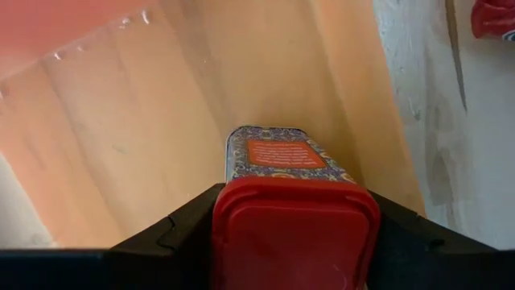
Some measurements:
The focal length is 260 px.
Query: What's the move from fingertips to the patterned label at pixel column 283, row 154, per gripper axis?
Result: left by 0.001 metres, then up by 0.019 metres, then back by 0.004 metres
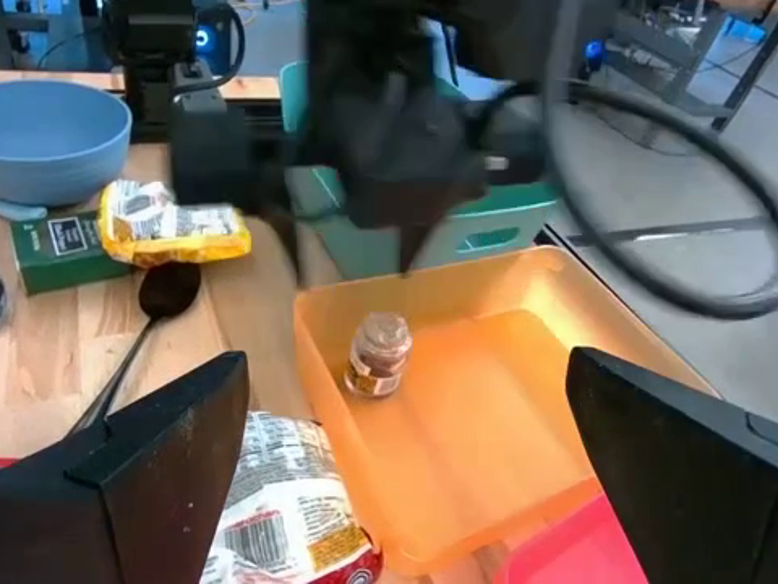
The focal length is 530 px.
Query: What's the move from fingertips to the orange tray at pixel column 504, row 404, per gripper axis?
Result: right by 0.092 metres, then down by 0.172 metres, then forward by 0.255 metres
